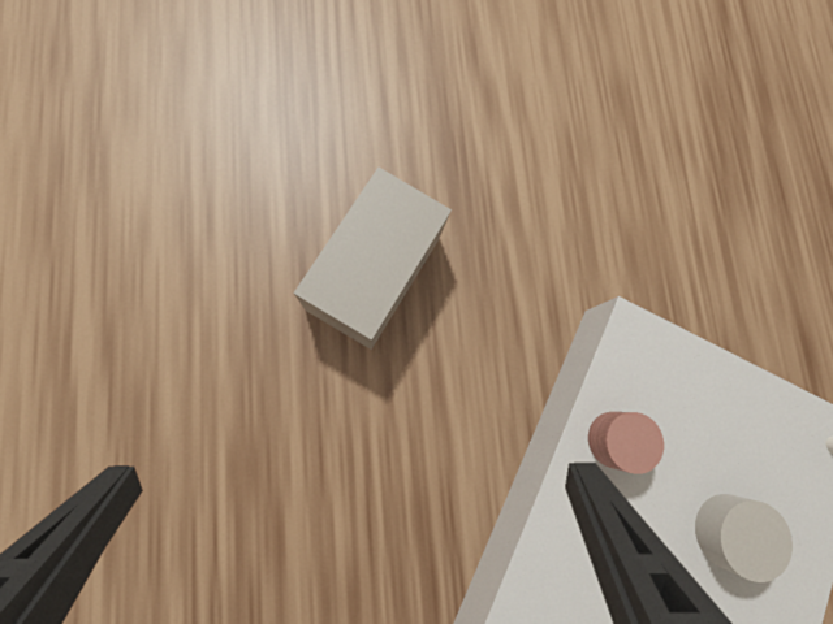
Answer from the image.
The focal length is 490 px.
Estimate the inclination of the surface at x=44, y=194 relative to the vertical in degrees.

About 90 degrees.

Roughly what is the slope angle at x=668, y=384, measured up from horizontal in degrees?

About 0 degrees.

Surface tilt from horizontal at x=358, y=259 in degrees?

About 0 degrees.

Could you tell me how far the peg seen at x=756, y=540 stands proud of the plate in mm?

About 17 mm.

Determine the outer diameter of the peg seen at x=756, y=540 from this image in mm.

About 32 mm.

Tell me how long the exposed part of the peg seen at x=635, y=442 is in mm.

About 18 mm.

